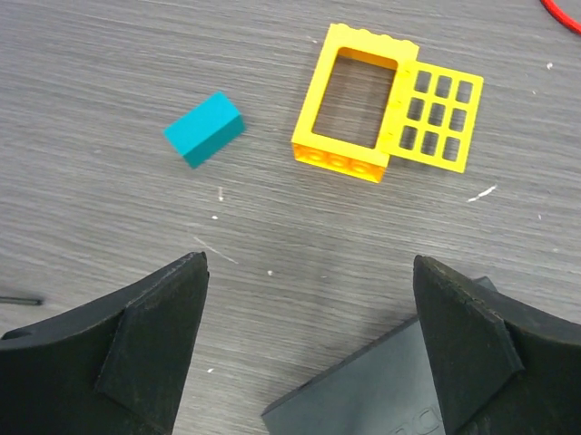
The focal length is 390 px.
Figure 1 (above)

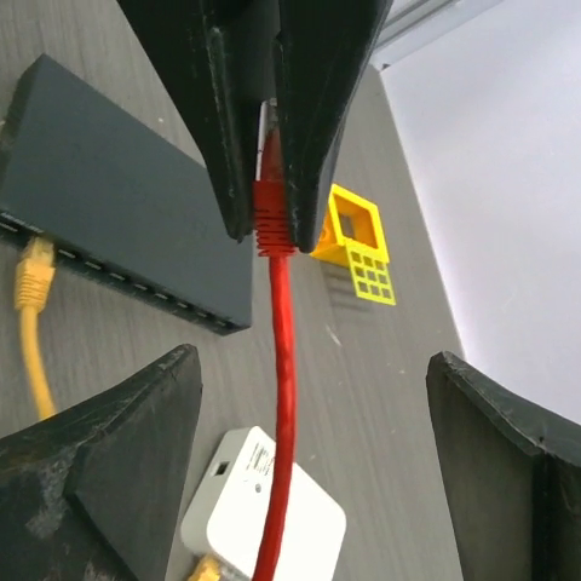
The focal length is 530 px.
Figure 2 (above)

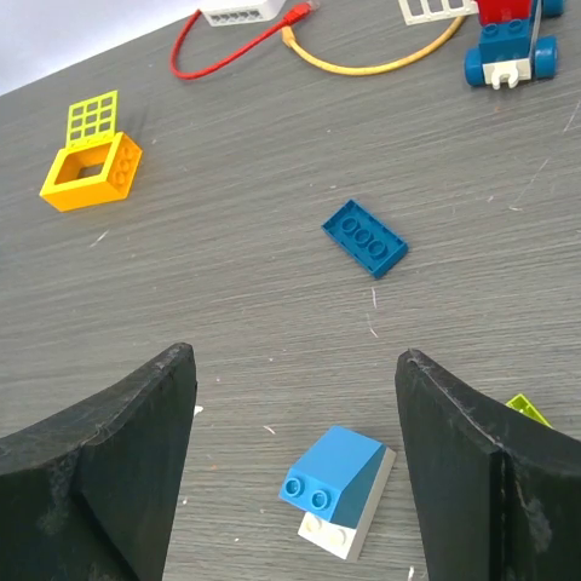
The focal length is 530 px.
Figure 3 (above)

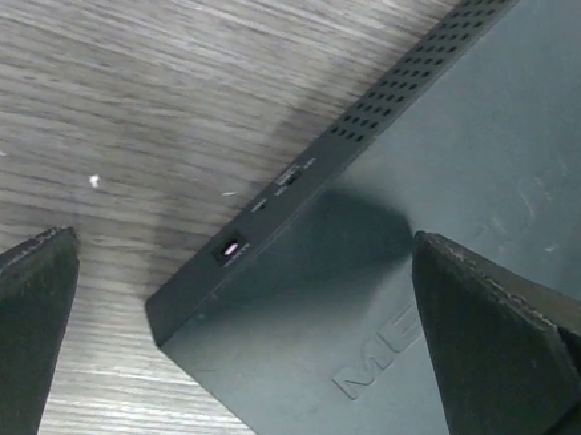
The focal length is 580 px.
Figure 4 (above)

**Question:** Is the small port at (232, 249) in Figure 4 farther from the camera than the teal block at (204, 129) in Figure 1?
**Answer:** no

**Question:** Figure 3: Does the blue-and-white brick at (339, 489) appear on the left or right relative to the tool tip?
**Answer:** right

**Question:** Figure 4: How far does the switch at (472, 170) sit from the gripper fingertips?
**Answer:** roughly 6.5 cm

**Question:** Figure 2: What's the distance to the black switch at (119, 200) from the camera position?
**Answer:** roughly 27.3 cm

